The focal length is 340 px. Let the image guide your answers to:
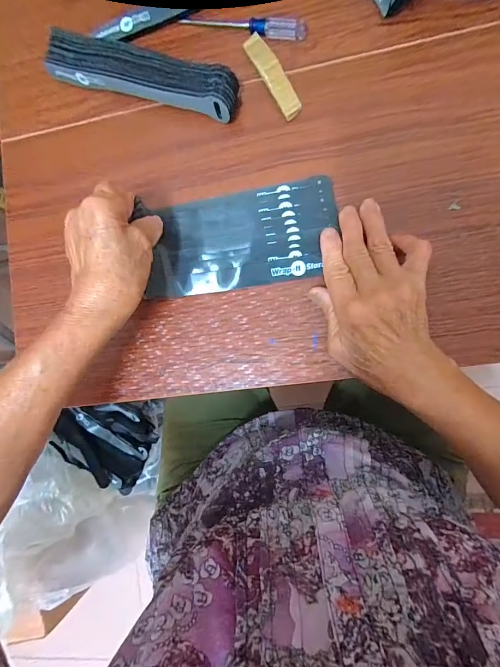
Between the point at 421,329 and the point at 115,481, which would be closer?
the point at 421,329

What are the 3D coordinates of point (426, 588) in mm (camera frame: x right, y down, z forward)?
(100, 144, 190)

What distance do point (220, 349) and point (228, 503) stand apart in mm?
138

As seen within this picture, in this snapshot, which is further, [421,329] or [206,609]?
[421,329]

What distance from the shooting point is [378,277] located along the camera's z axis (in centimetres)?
25.4

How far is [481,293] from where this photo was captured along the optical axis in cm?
28.8

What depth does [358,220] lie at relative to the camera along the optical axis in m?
0.286

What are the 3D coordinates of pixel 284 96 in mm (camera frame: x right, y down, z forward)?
(31, -218, 309)

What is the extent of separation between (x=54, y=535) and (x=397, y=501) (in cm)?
62.4

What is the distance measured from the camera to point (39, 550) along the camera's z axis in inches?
23.03

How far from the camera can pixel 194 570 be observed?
200mm

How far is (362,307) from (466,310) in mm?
119

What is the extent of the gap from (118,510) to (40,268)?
2.150ft

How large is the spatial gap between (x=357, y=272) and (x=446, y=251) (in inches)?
3.81

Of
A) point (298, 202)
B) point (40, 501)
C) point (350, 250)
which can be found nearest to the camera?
point (350, 250)

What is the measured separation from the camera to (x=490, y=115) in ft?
0.922

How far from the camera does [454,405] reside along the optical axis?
24.7cm

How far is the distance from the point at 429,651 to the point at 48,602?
628 mm

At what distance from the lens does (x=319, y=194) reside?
301 mm

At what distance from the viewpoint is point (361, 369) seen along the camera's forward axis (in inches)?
10.07

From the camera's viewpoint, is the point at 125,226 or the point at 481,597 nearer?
the point at 481,597

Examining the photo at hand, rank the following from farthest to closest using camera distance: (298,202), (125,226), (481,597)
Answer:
1. (298,202)
2. (125,226)
3. (481,597)

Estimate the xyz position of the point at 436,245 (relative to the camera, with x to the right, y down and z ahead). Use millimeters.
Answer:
(165, -77, 296)
